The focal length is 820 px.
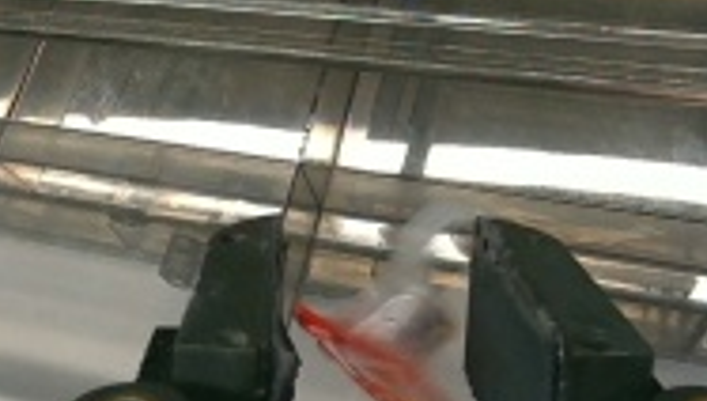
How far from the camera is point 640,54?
0.393 feet

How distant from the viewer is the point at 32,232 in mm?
241

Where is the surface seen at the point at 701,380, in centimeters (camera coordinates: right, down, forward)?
(8.0, 4.1, 19.1)

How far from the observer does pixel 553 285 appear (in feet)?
0.276

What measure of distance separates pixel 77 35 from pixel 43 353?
0.367ft

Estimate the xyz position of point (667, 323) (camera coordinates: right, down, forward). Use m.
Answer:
(0.072, 0.029, 0.193)

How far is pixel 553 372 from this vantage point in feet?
0.244

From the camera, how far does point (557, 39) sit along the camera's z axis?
12.5 centimetres

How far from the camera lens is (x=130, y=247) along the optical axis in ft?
0.759

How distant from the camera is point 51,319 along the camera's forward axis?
0.226 meters

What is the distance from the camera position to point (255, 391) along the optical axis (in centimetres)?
7.0

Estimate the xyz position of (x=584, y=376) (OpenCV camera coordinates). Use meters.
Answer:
(0.020, 0.016, 0.073)

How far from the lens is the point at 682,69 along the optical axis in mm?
117
